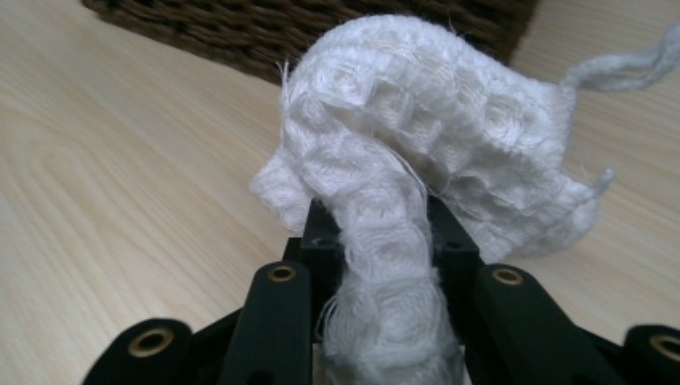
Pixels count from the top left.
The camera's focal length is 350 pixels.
Query: what depth is the spot at pixel (659, 218) at
Result: The depth is 14.6 cm.
Query: What depth would a depth sensor at the camera report for the spot at pixel (472, 146)?
Result: 8.5 cm.
Query: So how far is the spot at pixel (295, 164) from the spot at pixel (635, 235)?
Result: 14.3 cm
Query: The spot at pixel (295, 164) or the spot at pixel (635, 235): which one is farther away from the camera?
Result: The spot at pixel (635, 235) is the farther one.
Query: Measure how far the spot at pixel (58, 243) and the spot at pixel (627, 141) are from each other.
Result: It comes to 26.1 cm.
Query: Distance of the spot at pixel (58, 243) from the lens?
Result: Close to 14.0 cm.
